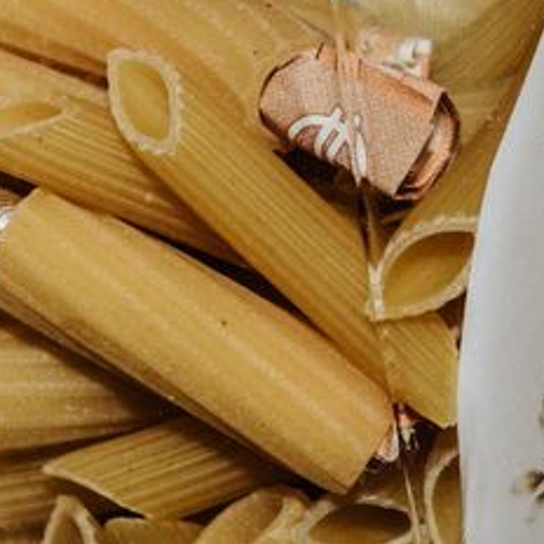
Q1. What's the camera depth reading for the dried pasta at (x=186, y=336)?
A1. 31.8 centimetres

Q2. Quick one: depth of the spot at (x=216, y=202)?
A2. 31.7 centimetres

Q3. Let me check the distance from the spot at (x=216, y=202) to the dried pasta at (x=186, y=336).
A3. 1.4 centimetres

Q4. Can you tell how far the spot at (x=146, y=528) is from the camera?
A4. 32.5 centimetres

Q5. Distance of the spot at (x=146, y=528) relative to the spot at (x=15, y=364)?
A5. 2.2 centimetres

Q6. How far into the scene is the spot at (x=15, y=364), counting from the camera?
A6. 32.5 centimetres

